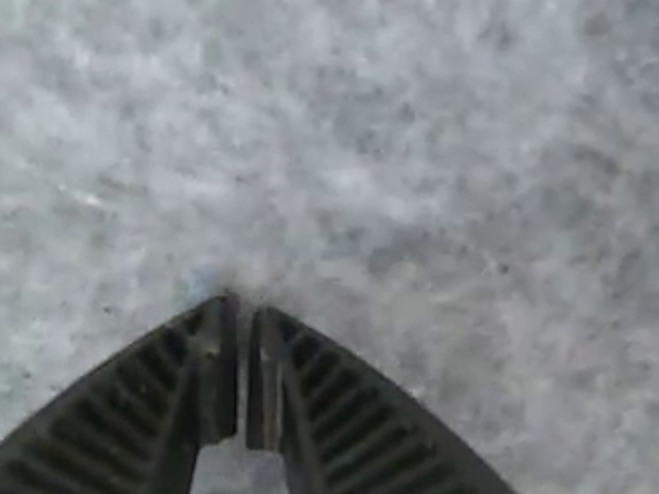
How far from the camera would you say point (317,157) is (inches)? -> About 4.7 in.
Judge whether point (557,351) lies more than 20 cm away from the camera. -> Nope.
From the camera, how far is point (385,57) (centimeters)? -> About 11.7 cm.
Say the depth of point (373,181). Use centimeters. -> About 12.0 cm.
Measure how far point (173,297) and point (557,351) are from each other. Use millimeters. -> About 55 mm.
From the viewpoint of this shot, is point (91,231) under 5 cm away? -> Nope.
